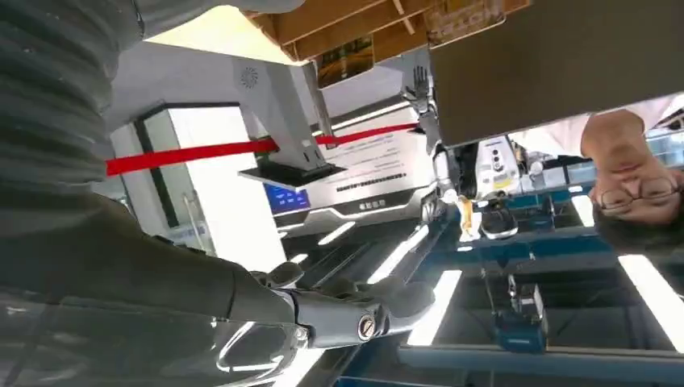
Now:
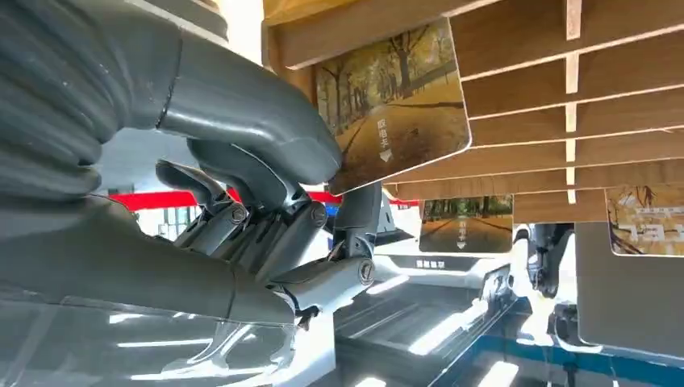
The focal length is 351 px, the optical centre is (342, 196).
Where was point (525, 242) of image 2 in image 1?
[444, 154]
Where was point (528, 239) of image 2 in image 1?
[446, 151]
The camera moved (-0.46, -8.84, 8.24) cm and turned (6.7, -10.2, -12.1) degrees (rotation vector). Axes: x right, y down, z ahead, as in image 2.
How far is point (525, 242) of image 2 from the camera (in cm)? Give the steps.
In image 1: (444, 154)
Lens distortion: small
Without the rotation = (444, 154) rotated by (-6.7, 10.2, 12.1) degrees = (518, 224)
Disparity in y = 224 - 242 = -18 px
Pixels from centre = 224 - 196 = 28 px
Depth = (focal length * move down - pixels from centre * move ahead) / disparity = (351 * (-8.84) - 28 * 8.24) / (-18) = (-3102.84 - 230.72) / (-18) = -3333.56 / (-18) = 185.2 cm
